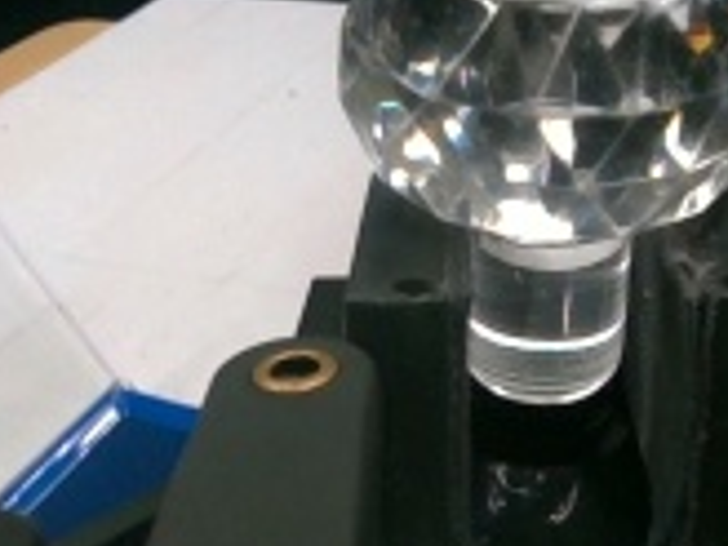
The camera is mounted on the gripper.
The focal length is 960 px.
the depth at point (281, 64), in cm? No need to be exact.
52 cm
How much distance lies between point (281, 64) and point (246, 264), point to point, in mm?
186 mm
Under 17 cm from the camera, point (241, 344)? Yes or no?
no
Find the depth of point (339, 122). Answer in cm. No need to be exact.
45 cm
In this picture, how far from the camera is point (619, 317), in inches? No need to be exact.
4 in
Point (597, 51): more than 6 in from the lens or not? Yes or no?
no
